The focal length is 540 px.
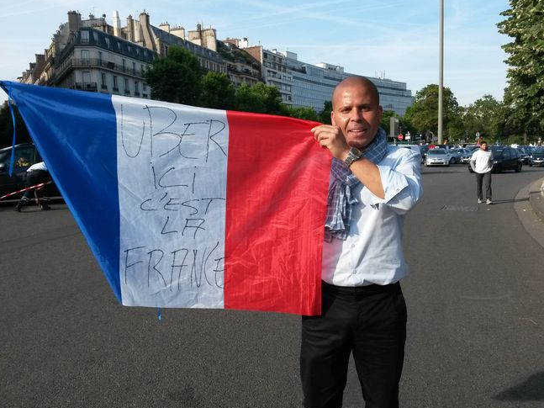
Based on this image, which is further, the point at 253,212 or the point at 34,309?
the point at 34,309

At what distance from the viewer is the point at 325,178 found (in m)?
2.36

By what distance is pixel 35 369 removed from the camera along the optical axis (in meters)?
3.86

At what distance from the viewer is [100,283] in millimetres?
6328

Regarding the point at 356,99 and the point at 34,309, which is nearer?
the point at 356,99

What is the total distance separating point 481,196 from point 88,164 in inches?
591

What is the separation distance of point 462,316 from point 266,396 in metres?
2.44

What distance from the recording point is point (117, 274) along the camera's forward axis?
246 centimetres

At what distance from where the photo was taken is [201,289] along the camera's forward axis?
8.18 feet

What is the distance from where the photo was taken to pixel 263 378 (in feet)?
12.0

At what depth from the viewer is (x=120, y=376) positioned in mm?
3721

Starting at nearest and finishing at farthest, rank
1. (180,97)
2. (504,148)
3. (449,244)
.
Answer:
(449,244) < (504,148) < (180,97)

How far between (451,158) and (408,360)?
43837 mm

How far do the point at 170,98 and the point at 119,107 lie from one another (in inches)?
2081

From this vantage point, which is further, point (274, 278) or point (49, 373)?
point (49, 373)

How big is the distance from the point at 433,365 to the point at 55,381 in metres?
2.62

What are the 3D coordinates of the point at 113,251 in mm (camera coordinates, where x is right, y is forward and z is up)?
(-717, 2457, -213)

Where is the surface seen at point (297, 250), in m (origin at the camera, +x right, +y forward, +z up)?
(0.11, 2.36, -0.20)

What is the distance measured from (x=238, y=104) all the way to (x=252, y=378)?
6921 centimetres

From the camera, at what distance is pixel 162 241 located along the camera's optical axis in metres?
2.47

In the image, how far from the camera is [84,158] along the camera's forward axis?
2430 millimetres

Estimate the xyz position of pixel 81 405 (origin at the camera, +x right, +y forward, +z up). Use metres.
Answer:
(-1.16, 3.32, -1.22)

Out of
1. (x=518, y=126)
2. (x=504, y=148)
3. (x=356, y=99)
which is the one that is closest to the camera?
(x=356, y=99)
